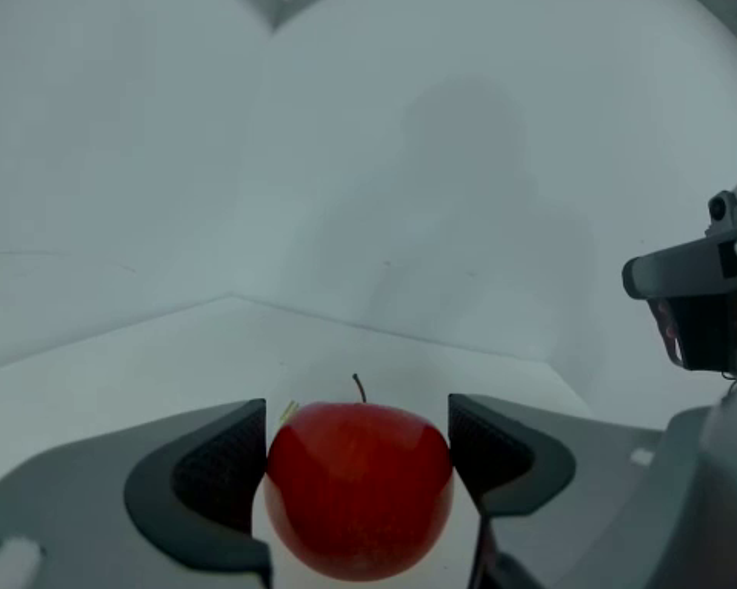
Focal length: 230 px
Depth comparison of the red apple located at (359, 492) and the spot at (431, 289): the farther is the spot at (431, 289).
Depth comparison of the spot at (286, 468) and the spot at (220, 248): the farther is the spot at (220, 248).
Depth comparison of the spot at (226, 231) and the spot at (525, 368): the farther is the spot at (226, 231).
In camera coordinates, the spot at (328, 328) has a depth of 47.7cm.
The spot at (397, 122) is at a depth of 43.1cm.
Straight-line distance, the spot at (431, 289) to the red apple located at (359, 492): 44.7cm.
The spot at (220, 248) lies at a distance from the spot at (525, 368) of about 74.8cm.
